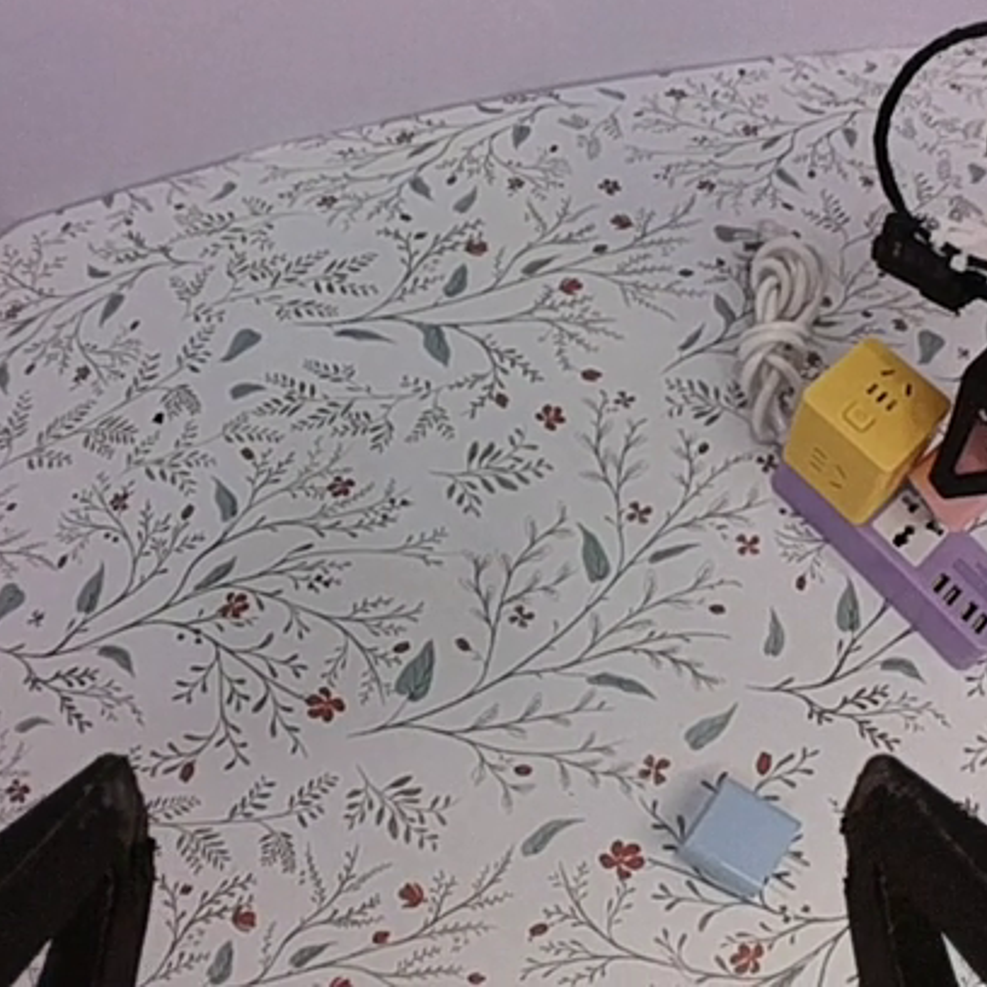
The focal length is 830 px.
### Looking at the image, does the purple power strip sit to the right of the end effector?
yes

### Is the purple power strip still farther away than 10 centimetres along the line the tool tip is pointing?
yes

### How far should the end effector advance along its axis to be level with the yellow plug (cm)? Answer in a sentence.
The remaining forward travel before the fingers are even with the yellow plug is 26.5 centimetres.

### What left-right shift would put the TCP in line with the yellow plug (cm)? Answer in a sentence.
Taken left-right from the claw, the yellow plug is located 17.7 centimetres right.

